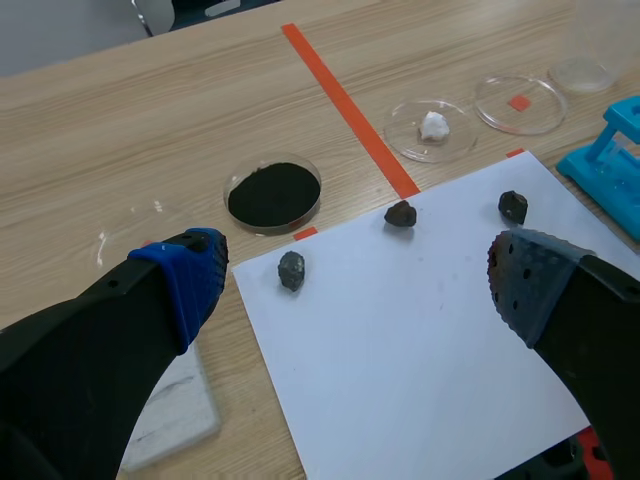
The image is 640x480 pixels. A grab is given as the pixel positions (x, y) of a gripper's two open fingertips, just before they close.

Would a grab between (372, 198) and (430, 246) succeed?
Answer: Yes

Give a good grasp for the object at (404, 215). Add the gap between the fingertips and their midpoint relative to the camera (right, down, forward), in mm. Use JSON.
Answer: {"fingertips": [[372, 216], [428, 225]], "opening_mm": 47, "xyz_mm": [65, -22, 335]}

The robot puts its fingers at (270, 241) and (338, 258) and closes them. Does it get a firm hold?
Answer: No

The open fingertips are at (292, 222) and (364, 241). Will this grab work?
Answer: No

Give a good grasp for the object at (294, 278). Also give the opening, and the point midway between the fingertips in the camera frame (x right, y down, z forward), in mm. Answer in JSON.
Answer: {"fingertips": [[270, 266], [316, 282]], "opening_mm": 41, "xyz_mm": [-24, 22, 311]}

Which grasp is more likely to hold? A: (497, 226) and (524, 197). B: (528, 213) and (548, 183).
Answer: A

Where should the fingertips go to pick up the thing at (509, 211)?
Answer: [[488, 213], [532, 209]]

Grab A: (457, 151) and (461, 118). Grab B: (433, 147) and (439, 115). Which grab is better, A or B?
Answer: B

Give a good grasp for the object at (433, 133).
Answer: [[409, 126], [458, 134]]

